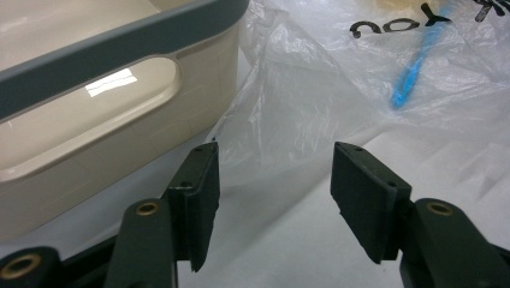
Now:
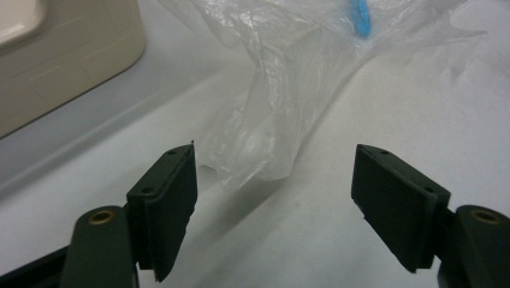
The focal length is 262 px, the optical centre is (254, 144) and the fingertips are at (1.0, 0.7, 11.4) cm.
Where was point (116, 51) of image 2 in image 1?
[215, 108]
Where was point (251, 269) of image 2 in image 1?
out of view
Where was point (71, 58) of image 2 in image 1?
[184, 116]
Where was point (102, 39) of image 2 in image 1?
[210, 100]
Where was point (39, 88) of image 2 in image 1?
[155, 141]
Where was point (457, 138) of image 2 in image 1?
out of view
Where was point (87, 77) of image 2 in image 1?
[189, 131]
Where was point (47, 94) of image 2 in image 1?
[159, 145]
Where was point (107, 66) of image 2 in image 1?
[205, 121]
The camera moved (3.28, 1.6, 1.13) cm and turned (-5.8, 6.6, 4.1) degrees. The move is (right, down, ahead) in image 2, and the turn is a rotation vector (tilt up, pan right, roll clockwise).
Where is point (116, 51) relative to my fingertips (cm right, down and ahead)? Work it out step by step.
Match in image 1: (215, 108)
Lens distortion: small
Corrected for the turn = (215, 108) rotated by (5.8, -6.6, -4.1) degrees = (179, 83)
Parallax in x = 179 - 116 = 63 px
Pixels from centre = 179 - 254 = -75 px
Depth = (focal length * move right - pixels from centre * move ahead) / parallax = (262 * 3.28 - (-75) * 1.13) / 63 = (859.36 - (-84.75)) / 63 = 944.11 / 63 = 15.0 cm
Right of the camera = (x - centre x) * depth / focal length = (116 - 254) * 15.0 / 262 = -7.9 cm
Down from the camera = (y - centre y) * depth / focal length = (51 - 144) * 15.0 / 262 = -5.3 cm
From the fingertips = (right, down, depth) - fingertips = (-7.9, -5.3, 15.0) - (1.0, 0.7, 11.4) = (-8.9, -6.0, 3.6) cm
Would closing now pinch that exact spot? no
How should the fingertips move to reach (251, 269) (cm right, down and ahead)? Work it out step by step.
Match in image 1: out of view, so can't triangulate
Estimated depth ~ 11.9 cm
Right of the camera = (x - centre x) * depth / focal length = (251 - 254) * 11.9 / 262 = -0.1 cm
Down from the camera = (y - centre y) * depth / focal length = (269 - 144) * 11.9 / 262 = 5.7 cm
From the fingertips = (right, down, depth) - fingertips = (-0.1, 5.7, 11.9) - (1.0, 0.7, 11.4) = (-1.1, 5.0, 0.5) cm
Would closing now pinch that exact spot? no
